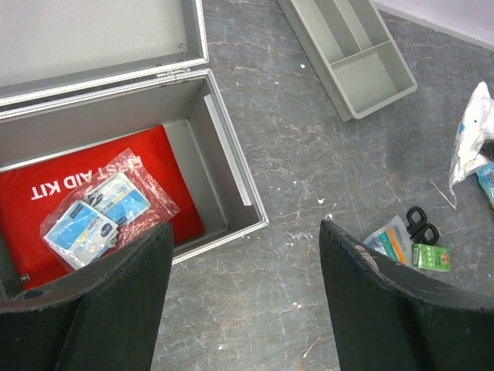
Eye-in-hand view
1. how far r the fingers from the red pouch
28.7 centimetres
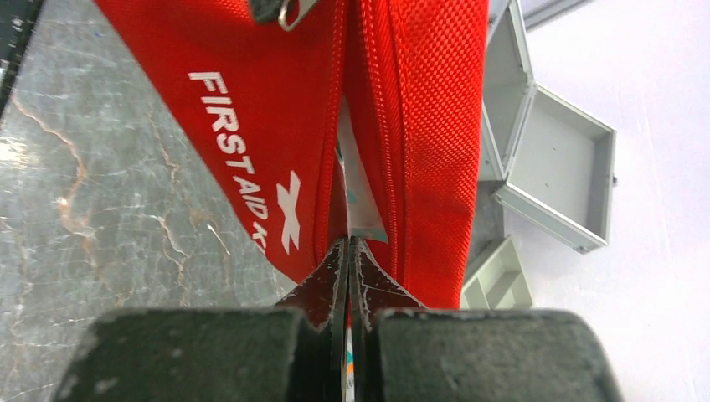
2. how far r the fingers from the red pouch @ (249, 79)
7.2 centimetres
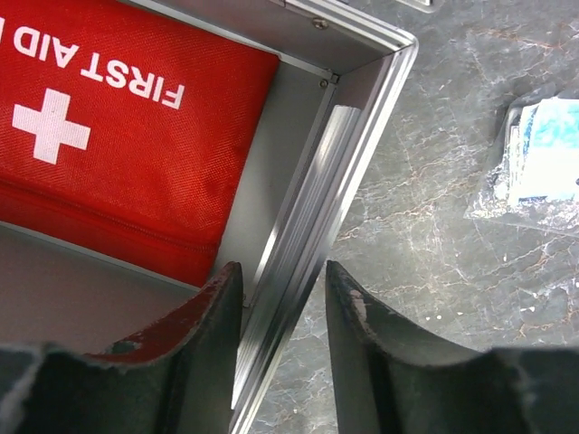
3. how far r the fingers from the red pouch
13.5 centimetres
